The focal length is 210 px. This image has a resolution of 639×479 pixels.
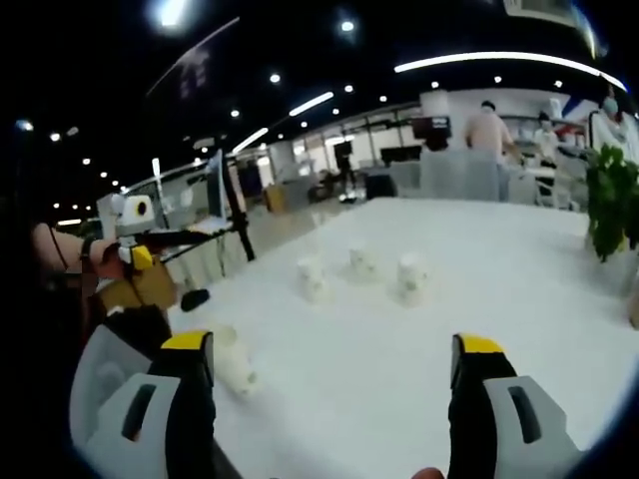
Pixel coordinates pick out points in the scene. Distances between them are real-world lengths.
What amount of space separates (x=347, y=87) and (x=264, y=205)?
387.1 centimetres

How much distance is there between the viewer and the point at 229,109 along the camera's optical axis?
11.198ft

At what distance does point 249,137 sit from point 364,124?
3.316 m

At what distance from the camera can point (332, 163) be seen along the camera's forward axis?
18.892ft

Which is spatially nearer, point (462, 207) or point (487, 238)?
point (487, 238)

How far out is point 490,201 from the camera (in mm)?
817

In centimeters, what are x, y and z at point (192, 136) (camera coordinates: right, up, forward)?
(-337.2, 259.7, 386.5)

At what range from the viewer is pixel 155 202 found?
4352 millimetres

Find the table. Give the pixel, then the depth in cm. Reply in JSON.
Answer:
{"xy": [479, 269], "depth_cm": 38.3}

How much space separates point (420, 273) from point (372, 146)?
19.220ft

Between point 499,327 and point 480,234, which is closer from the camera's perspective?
point 499,327

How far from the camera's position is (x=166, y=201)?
4567 millimetres

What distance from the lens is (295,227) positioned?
163.63 inches

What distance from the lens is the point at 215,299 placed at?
0.495 metres

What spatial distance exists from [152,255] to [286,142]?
613.3cm

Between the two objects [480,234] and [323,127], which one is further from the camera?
[323,127]

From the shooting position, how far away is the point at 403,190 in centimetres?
207.4

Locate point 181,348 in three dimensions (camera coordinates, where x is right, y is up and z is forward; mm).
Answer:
(-61, -44, 63)

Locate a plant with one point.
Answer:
(609,190)
